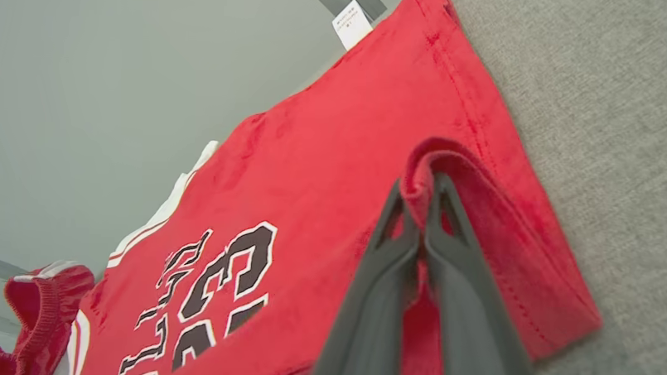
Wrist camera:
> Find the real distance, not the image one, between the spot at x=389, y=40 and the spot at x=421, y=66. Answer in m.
About 0.054 m apart.
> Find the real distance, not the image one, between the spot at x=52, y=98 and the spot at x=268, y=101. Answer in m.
About 0.361 m apart.
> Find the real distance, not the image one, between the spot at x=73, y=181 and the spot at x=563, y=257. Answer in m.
About 0.985 m apart.
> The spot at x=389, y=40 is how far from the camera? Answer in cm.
Close to 25.3 cm.
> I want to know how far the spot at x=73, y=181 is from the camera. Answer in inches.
Somewhere near 35.7 in.
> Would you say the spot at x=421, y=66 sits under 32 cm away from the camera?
yes
